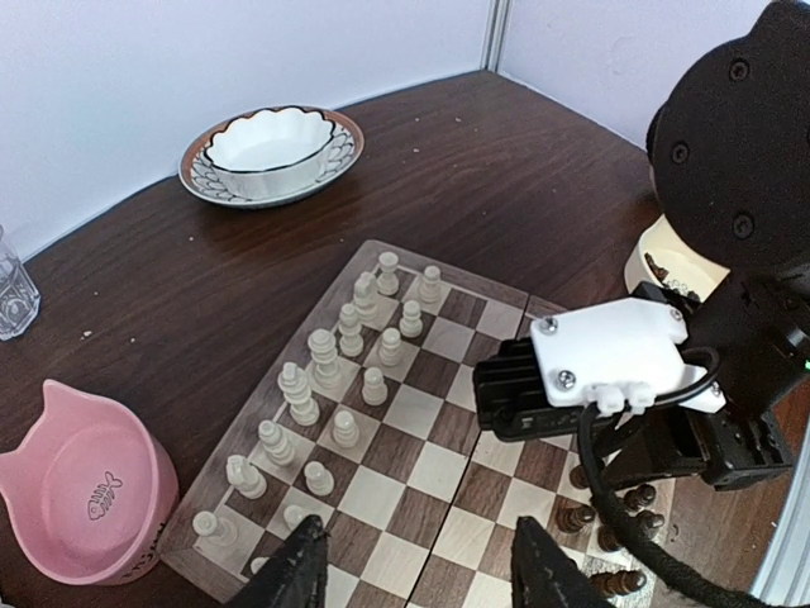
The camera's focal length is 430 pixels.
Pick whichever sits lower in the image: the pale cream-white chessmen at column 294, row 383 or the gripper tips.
the gripper tips
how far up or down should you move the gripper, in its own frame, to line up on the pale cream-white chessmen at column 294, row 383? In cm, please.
3.3 centimeters down
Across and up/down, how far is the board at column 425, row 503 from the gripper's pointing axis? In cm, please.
0.3 centimeters to the right, 10.5 centimeters down
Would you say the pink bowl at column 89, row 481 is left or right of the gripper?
left
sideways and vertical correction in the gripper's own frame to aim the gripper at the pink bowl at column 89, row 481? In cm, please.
22.9 centimeters to the left, 10.9 centimeters down
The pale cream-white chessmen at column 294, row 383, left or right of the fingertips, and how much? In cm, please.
6.6 centimeters to the left
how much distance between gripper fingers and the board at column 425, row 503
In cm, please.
around 14.5 centimeters
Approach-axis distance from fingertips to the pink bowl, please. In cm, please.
around 8.8 centimeters
